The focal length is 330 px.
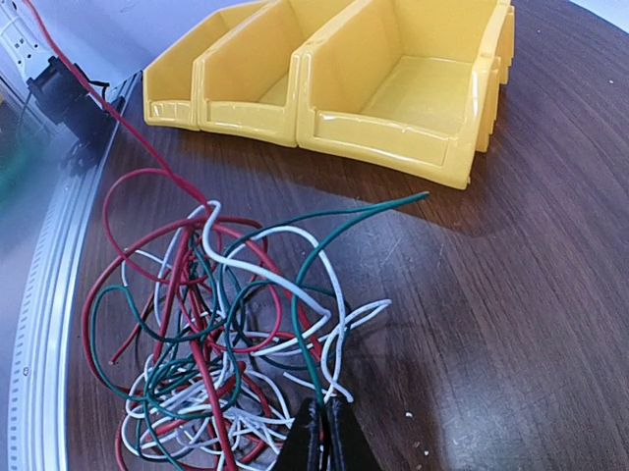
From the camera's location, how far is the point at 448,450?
0.418 ft

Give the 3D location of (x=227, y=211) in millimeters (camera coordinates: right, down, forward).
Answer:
(-73, -17, 257)

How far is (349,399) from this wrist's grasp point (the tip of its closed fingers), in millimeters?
71

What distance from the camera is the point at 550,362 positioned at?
0.13 metres

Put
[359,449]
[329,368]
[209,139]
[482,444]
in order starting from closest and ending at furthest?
[359,449] < [482,444] < [329,368] < [209,139]

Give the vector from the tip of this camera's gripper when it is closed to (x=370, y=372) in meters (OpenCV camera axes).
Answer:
(0.025, 0.018, 0.070)

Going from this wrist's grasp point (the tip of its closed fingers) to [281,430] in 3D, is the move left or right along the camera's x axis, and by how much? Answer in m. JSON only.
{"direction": "left", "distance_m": 0.022}

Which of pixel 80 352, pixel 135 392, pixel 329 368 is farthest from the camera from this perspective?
pixel 80 352

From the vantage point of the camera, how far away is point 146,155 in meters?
0.36

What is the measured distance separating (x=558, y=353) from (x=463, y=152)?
11.8 centimetres

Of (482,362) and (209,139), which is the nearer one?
(482,362)

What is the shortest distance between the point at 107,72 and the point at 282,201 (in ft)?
2.10

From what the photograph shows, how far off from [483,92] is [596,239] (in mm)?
112

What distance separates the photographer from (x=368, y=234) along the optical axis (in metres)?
0.21

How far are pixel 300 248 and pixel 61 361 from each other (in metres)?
0.26

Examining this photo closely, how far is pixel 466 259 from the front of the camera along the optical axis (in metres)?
0.18

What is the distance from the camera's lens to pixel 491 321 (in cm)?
15.4

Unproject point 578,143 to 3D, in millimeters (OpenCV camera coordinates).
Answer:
(191, -66, 188)

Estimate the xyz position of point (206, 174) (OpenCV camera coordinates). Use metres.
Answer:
(-0.104, -0.055, 0.294)

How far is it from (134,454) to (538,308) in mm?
268

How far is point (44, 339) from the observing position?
0.26 metres

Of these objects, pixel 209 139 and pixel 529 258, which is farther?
pixel 209 139

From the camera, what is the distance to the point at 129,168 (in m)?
0.36

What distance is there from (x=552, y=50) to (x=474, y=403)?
0.34 m

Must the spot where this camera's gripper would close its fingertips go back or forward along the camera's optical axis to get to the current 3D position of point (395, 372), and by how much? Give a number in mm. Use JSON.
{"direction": "forward", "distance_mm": 66}

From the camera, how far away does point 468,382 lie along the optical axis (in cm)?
14.2

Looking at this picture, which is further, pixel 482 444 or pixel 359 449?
pixel 482 444
